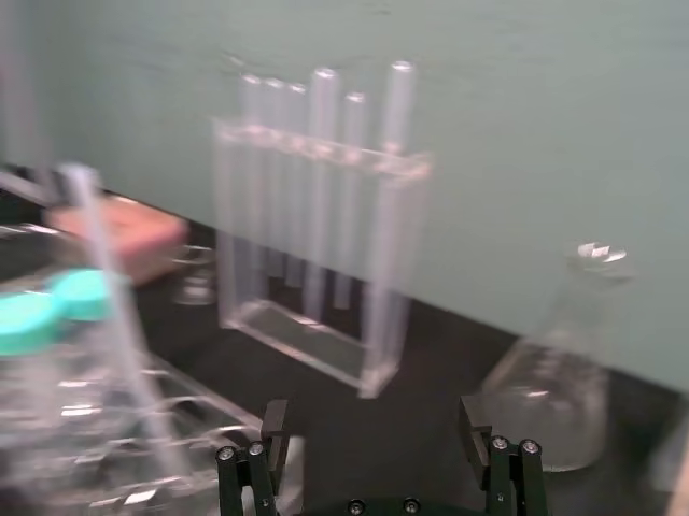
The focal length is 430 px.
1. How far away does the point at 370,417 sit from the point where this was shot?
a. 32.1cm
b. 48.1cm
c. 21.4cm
a. 32.1cm
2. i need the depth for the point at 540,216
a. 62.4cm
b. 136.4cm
a. 62.4cm
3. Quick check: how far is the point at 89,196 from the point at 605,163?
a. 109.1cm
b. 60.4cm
b. 60.4cm
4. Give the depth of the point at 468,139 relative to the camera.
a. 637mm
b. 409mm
a. 637mm
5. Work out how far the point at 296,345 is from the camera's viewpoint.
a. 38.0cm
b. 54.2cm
a. 38.0cm
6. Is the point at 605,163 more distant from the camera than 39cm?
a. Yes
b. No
a. Yes
